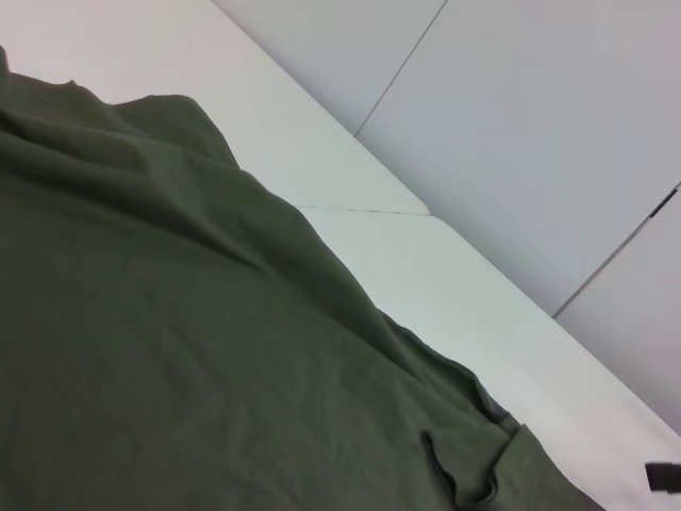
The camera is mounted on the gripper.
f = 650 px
camera to the surface at x=25, y=261 distance pls
Answer in mm. Use a full sentence. -> The surface at x=25, y=261 is at a depth of 334 mm.
Which of these is closer to the viewer: the surface at x=620, y=474 or the surface at x=636, y=52? Use a full sentence. -> Between the surface at x=620, y=474 and the surface at x=636, y=52, the one that comes first in depth is the surface at x=620, y=474.
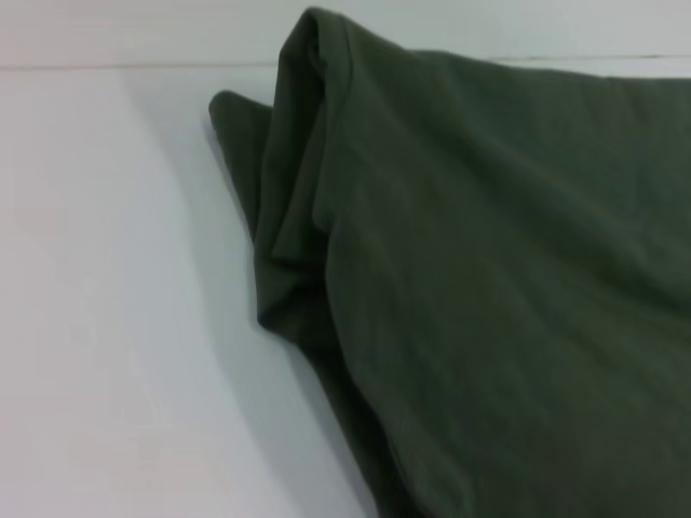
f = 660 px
camera to the surface at x=290, y=302 distance pls
Answer in mm. Use a full sentence. -> The surface at x=290, y=302 is at a depth of 245 mm.
Which of these is closer to the viewer: the surface at x=45, y=414 or the surface at x=228, y=106? Use a full sentence. -> Between the surface at x=45, y=414 and the surface at x=228, y=106, the one that comes first in depth is the surface at x=45, y=414.
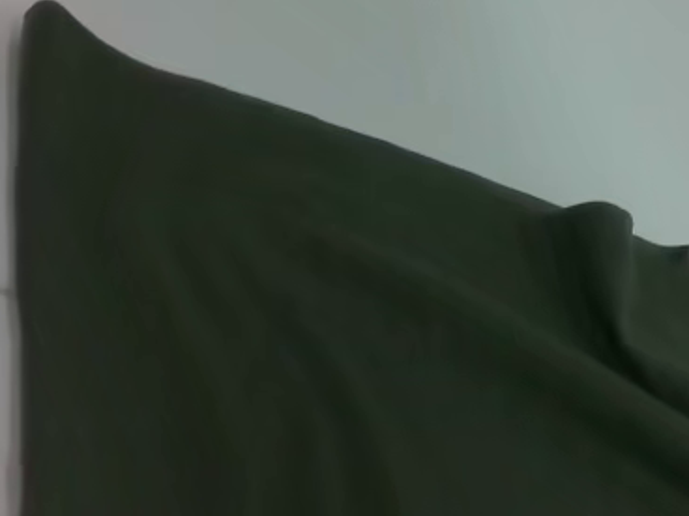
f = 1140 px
camera to the surface at x=293, y=176 distance pls
Answer in mm. Use a full sentence. -> The surface at x=293, y=176 is at a depth of 417 mm.
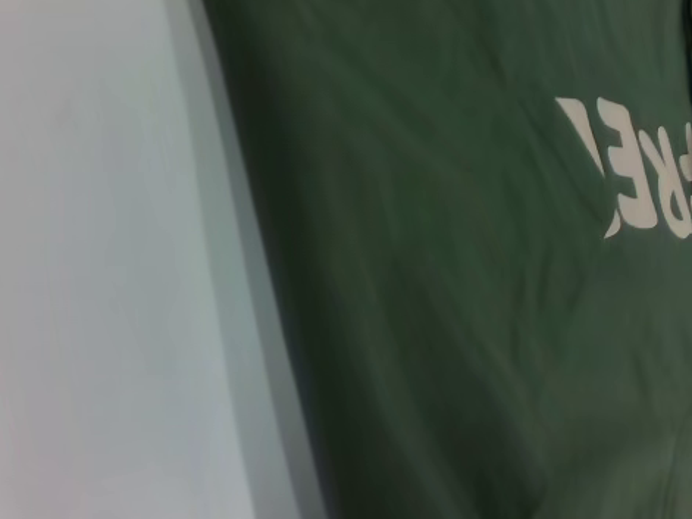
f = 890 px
camera to the surface at x=105, y=319 distance pls
Answer in mm. Use a full sentence. -> The surface at x=105, y=319 is at a depth of 164 mm.
